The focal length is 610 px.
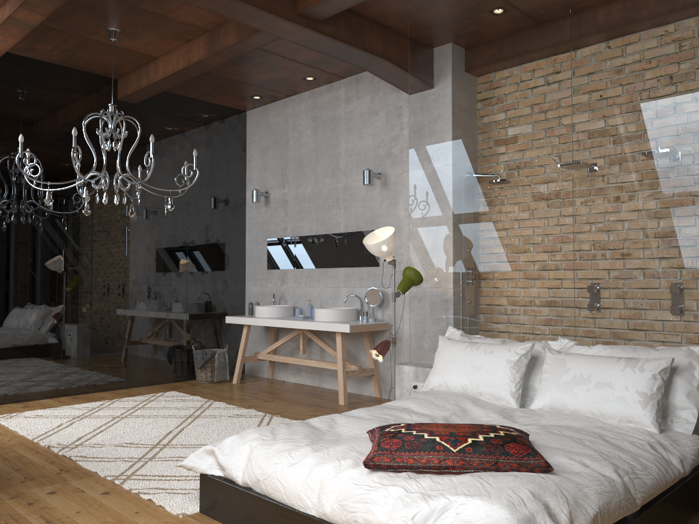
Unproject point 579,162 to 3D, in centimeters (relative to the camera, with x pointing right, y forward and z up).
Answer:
(154, 405, 66)

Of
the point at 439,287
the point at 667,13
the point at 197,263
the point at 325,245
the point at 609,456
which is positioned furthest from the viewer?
the point at 197,263

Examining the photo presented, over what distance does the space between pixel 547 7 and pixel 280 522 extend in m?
3.73

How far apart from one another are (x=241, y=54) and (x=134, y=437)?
129 inches

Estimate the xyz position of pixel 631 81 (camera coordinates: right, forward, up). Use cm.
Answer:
(178, 382, 114)

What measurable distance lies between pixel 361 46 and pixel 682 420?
3.58m

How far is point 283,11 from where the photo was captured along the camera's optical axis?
4.41 m

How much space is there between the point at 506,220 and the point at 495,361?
1138 mm

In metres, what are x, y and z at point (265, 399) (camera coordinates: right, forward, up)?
(-0.83, 5.97, -1.36)

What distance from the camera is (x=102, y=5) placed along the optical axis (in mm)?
4826

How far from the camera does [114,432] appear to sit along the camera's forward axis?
461 centimetres

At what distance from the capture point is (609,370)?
3338 mm

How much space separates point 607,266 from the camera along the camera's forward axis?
3.90 meters

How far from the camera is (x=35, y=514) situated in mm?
2997

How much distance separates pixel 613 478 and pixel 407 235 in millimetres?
3658

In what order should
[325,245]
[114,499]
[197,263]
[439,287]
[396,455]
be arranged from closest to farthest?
1. [396,455]
2. [114,499]
3. [439,287]
4. [325,245]
5. [197,263]

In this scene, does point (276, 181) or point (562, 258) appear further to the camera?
point (276, 181)

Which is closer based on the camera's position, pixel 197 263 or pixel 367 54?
pixel 367 54

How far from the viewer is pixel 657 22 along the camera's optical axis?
12.2 ft

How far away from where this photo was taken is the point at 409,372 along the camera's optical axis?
15.6 feet

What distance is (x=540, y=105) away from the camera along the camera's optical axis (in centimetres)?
426

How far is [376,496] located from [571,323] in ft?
7.58

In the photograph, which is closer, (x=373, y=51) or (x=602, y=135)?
(x=602, y=135)
